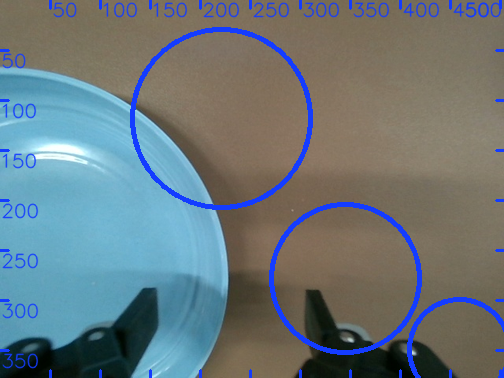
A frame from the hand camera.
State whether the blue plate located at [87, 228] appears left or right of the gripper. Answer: left
